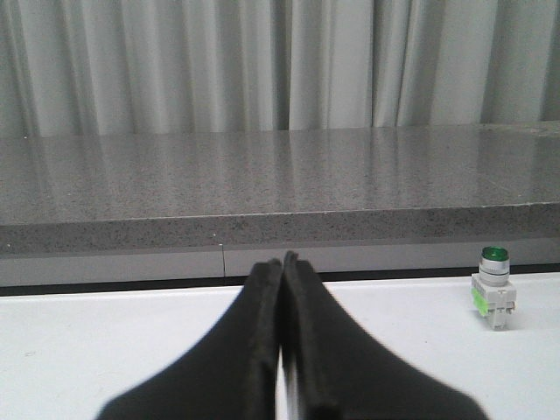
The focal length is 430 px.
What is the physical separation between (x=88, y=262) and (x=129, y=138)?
61.2cm

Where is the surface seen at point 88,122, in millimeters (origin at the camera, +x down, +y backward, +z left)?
(-179, -1146, 509)

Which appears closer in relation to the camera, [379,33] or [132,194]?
[132,194]

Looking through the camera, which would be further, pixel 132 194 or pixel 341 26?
pixel 341 26

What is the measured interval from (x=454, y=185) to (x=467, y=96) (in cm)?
65.4

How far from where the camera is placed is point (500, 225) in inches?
20.62

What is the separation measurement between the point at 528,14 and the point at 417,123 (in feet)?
1.243

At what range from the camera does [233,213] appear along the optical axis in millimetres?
519

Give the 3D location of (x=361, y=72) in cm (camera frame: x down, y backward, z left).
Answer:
(-29.7, -108.2, -20.4)

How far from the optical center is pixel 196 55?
3.573 feet

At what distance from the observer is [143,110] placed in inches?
44.54

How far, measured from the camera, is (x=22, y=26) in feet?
3.397

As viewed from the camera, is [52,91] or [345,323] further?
[52,91]

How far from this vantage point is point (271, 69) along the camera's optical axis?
108.3 centimetres

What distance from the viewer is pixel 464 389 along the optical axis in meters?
0.367

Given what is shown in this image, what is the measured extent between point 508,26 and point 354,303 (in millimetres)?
977

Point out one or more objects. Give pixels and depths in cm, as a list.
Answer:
- switch (492, 285): 43.2 cm

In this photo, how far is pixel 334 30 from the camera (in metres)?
1.052
